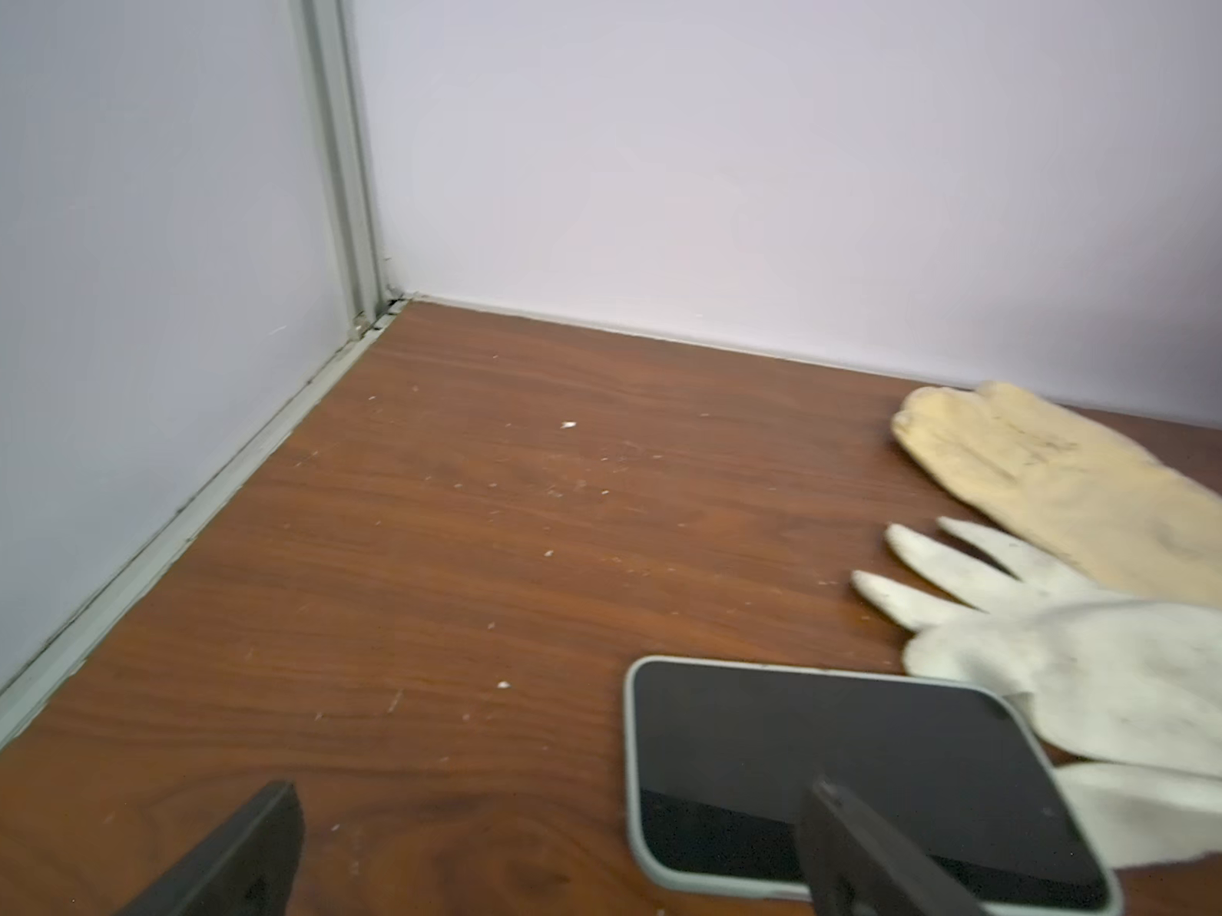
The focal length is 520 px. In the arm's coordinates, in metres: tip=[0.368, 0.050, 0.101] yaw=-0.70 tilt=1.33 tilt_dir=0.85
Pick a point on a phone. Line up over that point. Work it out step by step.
Phone: pixel (734, 731)
Spot straight below the gripper: (521, 915)
Offset right in the picture ≈ 0.079 m
Offset up in the picture ≈ 0.052 m
Picture right, in the arm's axes = (cos(yaw), sin(yaw)) = (cos(-0.70), sin(-0.70)) = (0.765, -0.644)
Picture up, in the arm's axes = (-sin(yaw), cos(yaw)) = (0.644, 0.765)
Move = offset right × picture right + offset up × picture up = 0.079 × (0.765, -0.644) + 0.052 × (0.644, 0.765) = (0.094, -0.011) m
Target = tip + move = (0.368, 0.050) + (0.094, -0.011) = (0.462, 0.039) m
Distance to move = √(0.094² + (-0.011)²) = 0.095 m
Lined up to begin with (within 0.02 m)? 0.095 ≥ 0.02, so no
